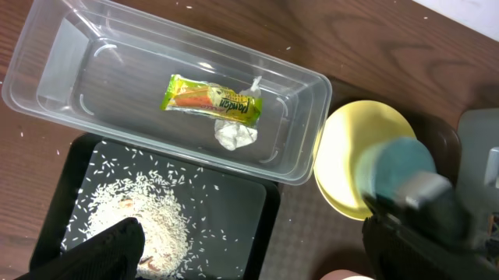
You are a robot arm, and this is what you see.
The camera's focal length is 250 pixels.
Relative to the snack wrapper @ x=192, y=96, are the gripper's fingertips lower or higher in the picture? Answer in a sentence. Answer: In the picture, the gripper's fingertips appear lower than the snack wrapper @ x=192, y=96.
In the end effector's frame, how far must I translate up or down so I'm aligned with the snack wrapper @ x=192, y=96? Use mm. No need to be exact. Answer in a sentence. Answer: Go 24 millimeters down.
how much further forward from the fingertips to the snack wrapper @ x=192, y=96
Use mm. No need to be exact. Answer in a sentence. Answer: I'd say 260 millimeters.
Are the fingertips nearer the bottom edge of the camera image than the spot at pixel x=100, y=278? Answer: No.
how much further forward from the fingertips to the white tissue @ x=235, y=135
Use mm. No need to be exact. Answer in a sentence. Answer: I'd say 238 millimeters.
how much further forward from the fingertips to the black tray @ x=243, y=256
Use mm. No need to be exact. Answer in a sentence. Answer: I'd say 189 millimeters.
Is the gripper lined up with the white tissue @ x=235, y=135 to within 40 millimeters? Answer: no
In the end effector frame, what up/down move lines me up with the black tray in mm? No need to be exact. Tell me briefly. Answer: A correction of 246 millimeters down.
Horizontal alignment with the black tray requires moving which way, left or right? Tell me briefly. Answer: The black tray? left.
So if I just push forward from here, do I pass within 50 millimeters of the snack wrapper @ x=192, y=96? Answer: no
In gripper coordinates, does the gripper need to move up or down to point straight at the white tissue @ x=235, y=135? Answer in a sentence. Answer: It's down in the gripper's frame.
